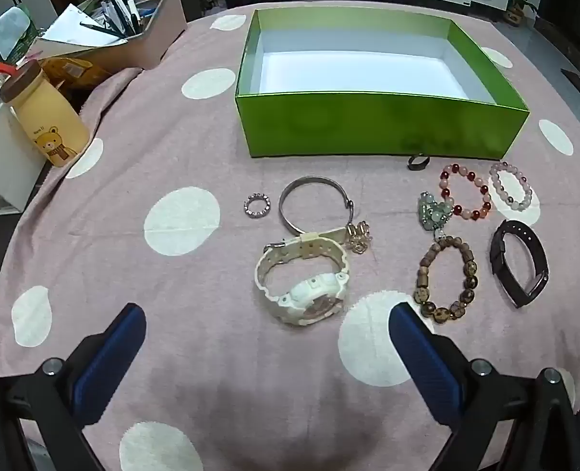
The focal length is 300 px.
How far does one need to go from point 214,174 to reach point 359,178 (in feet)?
0.43

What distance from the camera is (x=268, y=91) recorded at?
1.029ft

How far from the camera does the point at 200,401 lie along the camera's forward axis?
0.18 meters

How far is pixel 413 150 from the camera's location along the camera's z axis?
0.26 m

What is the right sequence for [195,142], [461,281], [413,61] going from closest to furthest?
1. [461,281]
2. [195,142]
3. [413,61]

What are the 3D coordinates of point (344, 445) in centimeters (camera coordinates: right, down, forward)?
(3.9, 14.2, 16.0)

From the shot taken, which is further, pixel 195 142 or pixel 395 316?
pixel 195 142

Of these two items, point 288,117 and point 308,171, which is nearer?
point 288,117

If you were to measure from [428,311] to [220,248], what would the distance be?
16.6 centimetres

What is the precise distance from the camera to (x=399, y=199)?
0.24m

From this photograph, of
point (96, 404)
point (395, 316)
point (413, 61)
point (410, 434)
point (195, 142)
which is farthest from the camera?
point (413, 61)

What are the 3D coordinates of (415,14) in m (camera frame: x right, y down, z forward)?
(0.175, -0.289, 0.285)

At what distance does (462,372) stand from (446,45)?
0.44 m

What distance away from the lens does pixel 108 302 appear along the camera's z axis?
211 mm

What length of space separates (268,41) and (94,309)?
381mm

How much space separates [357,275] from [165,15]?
19.40 inches

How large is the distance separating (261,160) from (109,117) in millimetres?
241

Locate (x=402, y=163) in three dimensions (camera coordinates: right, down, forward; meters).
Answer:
(0.107, -0.066, 0.259)

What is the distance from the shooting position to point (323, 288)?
0.17m

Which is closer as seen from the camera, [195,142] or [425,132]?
[425,132]

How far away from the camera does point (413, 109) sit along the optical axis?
0.691 feet

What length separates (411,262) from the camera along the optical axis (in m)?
0.22

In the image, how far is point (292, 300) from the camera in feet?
0.57
